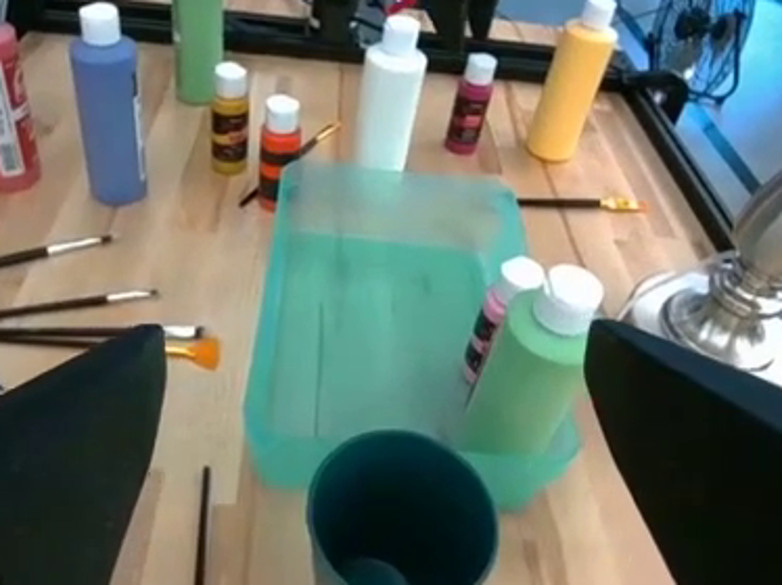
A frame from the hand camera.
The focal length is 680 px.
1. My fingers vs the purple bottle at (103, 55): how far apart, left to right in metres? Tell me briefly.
0.174 m to the left or so.
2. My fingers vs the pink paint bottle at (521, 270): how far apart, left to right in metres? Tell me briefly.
0.108 m to the right or so.
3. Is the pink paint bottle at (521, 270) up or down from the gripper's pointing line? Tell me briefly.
Shift down.
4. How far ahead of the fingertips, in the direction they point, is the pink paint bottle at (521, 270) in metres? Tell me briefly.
0.288 m from the fingertips.
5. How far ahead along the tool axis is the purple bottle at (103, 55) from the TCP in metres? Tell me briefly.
Close to 0.409 m.
